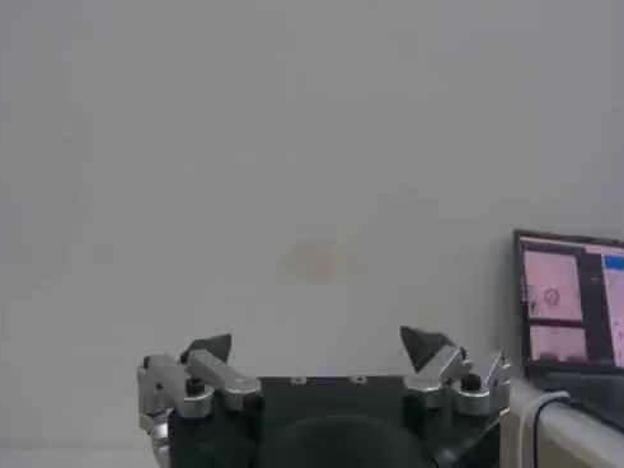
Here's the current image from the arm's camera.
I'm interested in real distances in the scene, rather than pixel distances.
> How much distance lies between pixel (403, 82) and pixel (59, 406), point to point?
76.0 centimetres
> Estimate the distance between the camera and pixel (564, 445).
48.8 centimetres
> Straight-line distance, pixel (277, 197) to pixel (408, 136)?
25.2 centimetres
